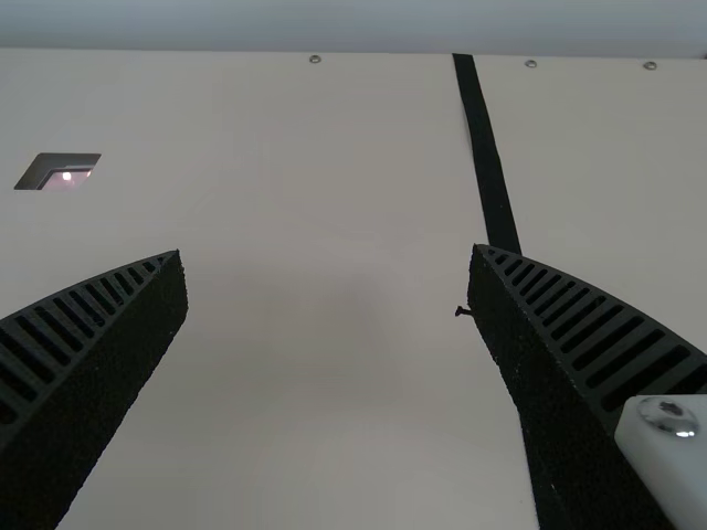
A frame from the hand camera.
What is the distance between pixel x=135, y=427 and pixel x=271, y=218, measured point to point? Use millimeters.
183 mm
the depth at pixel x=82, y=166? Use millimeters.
407 mm
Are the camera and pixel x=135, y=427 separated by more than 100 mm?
yes
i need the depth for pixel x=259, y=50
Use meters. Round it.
0.57 m
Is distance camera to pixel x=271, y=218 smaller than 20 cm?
no
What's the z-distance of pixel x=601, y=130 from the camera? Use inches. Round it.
17 in
